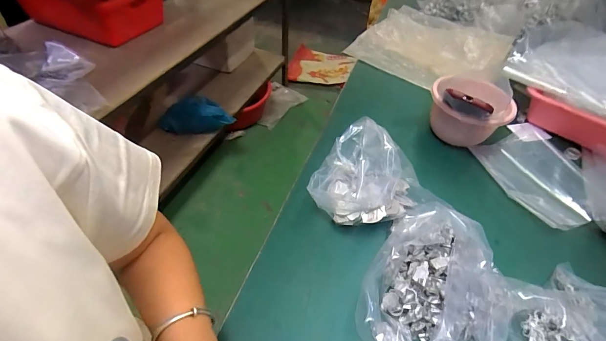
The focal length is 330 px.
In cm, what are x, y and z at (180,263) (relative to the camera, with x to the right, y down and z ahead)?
(-13.0, 9.8, 34.5)

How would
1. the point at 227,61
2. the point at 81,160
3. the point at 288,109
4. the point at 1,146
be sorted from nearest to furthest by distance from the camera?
the point at 1,146 < the point at 81,160 < the point at 227,61 < the point at 288,109

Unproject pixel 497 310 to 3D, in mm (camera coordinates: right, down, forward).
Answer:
(237, 171, 397)

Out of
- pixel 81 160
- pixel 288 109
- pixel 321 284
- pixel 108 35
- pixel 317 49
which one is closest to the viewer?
pixel 81 160

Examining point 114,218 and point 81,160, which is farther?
point 114,218

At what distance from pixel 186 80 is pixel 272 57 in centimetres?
47.1

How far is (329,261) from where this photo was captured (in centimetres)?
45.4

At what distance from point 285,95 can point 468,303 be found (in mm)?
1664

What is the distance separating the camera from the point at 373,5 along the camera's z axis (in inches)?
62.26

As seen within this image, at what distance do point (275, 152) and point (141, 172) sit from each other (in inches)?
49.19

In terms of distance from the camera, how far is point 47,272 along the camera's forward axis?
0.187m

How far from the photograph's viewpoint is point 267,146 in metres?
1.591

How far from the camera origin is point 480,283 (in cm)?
39.5

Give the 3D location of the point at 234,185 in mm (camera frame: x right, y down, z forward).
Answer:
(-300, 68, 1439)

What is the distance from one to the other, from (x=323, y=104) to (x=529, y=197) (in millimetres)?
1440

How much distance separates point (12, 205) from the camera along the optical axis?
0.586 ft

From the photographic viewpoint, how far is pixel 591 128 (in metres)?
0.599

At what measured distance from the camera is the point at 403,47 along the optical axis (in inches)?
34.00

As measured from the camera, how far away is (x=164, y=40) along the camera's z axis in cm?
104.8

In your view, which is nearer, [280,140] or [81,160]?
[81,160]

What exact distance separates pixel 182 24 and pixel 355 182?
0.977 m

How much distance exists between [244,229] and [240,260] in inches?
4.50

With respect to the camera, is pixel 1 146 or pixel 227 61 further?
pixel 227 61
